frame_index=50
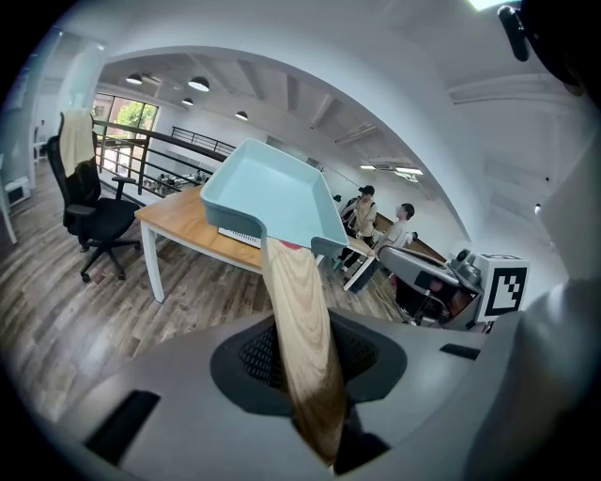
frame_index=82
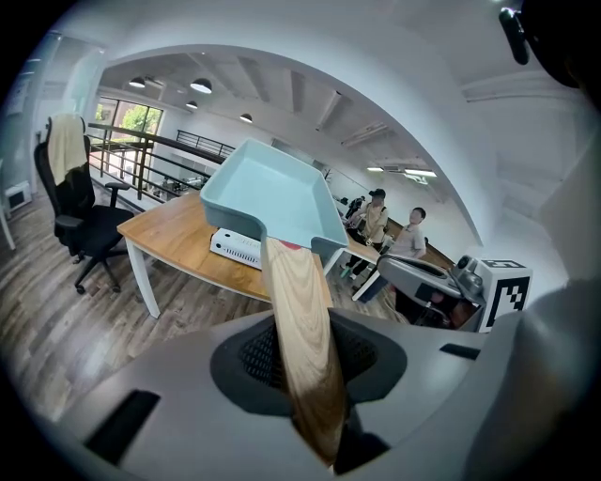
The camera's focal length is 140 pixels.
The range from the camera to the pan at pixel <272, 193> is 0.2 metres.
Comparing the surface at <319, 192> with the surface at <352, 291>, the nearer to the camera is the surface at <319, 192>.
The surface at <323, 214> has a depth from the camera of 0.2 metres.
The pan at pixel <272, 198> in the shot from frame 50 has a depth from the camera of 0.2 metres.
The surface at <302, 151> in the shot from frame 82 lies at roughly 5.7 metres from the camera.
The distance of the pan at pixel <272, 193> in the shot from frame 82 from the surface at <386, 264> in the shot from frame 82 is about 0.2 metres.
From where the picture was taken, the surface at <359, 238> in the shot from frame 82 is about 1.9 metres away.
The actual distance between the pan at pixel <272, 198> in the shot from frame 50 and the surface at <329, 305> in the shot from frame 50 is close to 1.8 metres.
